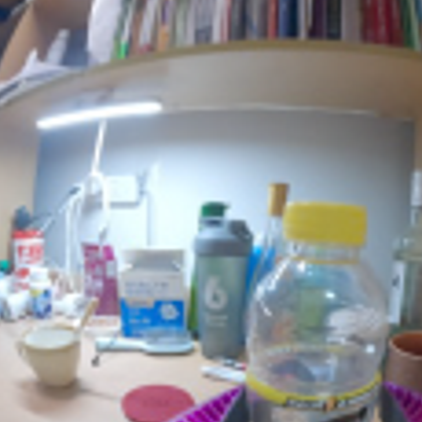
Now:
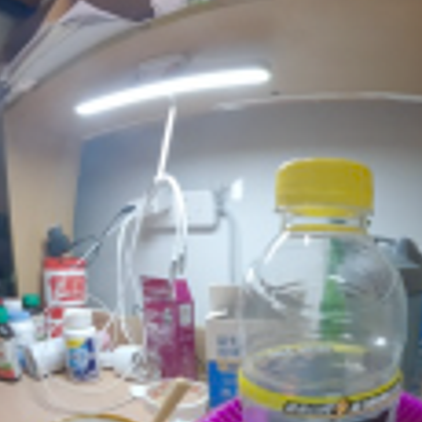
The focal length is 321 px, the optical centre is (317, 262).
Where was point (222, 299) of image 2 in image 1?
[129, 258]
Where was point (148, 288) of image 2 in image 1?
[87, 251]
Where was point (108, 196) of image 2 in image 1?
[59, 177]
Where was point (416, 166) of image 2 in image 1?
[290, 158]
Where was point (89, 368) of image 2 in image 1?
[47, 310]
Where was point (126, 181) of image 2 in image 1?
[73, 165]
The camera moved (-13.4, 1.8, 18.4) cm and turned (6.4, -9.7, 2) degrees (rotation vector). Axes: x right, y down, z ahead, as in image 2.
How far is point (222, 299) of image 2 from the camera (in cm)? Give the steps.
Same point in image 1: (129, 258)
Lens distortion: too large to triangulate
Depth ~ 37.7 cm
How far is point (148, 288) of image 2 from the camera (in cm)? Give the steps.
Same point in image 1: (87, 251)
Lens distortion: too large to triangulate
Depth ~ 46.2 cm
